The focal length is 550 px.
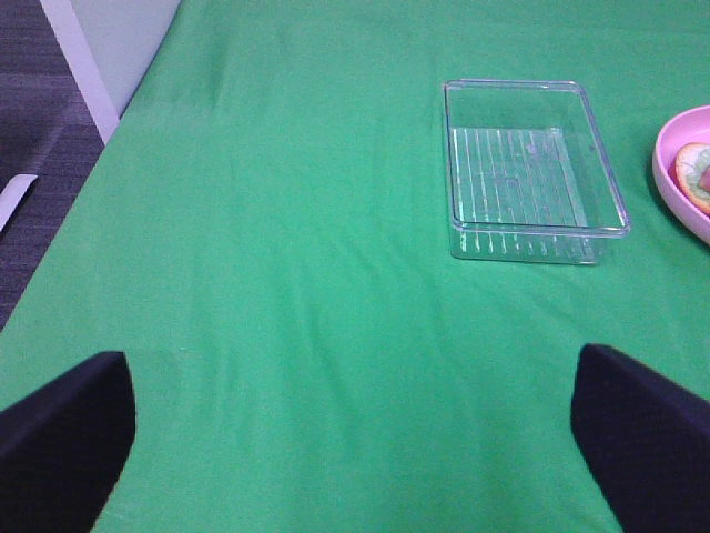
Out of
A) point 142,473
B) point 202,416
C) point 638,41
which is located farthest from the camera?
point 638,41

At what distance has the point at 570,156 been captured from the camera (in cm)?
53.2

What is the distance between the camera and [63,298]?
430 mm

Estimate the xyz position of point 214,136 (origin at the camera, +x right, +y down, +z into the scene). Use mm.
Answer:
(-140, -107, 557)

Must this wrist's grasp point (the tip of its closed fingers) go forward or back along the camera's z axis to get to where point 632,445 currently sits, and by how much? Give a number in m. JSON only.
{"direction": "back", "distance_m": 0.021}

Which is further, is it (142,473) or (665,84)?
(665,84)

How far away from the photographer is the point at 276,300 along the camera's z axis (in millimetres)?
428

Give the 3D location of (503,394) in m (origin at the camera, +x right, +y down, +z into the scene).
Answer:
(0.104, 0.105, 0.379)

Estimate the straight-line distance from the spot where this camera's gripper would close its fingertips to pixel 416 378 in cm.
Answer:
27.7

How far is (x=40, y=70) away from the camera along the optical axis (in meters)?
1.952

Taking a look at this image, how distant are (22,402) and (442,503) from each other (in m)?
0.296

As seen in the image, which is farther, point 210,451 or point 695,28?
point 695,28

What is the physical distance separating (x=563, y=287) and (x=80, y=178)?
1.519 metres

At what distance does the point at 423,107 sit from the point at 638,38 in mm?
304

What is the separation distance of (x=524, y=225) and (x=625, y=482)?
337mm

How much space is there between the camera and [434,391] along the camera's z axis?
0.380 meters

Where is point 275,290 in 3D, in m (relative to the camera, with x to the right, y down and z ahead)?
(-0.061, 0.038, 0.434)

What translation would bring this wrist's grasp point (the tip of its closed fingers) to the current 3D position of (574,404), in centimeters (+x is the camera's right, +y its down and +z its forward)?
(4.9, 0.4, 0.1)

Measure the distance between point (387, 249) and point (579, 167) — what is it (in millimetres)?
202

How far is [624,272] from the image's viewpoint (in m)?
0.446

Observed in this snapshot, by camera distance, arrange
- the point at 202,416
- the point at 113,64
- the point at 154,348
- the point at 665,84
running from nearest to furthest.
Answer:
the point at 202,416 < the point at 154,348 < the point at 113,64 < the point at 665,84

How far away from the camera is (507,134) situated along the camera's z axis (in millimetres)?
559

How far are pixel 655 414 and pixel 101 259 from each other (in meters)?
0.445

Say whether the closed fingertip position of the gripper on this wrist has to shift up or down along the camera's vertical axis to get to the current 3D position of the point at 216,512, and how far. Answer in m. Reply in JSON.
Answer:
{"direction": "down", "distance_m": 0.131}

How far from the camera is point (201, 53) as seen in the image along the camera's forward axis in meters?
0.655

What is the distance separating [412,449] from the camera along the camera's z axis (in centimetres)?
35.5

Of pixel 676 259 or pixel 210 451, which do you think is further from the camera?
pixel 676 259
